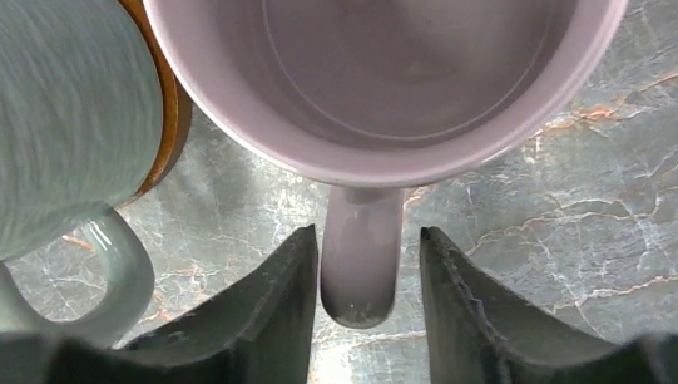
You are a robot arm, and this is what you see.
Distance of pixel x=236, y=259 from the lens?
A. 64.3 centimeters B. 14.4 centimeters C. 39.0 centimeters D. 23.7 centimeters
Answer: D
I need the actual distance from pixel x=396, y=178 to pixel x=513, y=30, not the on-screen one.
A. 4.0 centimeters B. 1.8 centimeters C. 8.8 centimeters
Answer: C
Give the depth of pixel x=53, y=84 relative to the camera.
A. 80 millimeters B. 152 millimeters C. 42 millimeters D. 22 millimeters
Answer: B
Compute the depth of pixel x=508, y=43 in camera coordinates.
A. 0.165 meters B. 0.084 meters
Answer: A
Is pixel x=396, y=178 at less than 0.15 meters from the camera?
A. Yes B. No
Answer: A
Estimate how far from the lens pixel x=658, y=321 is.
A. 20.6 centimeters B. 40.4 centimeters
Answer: A
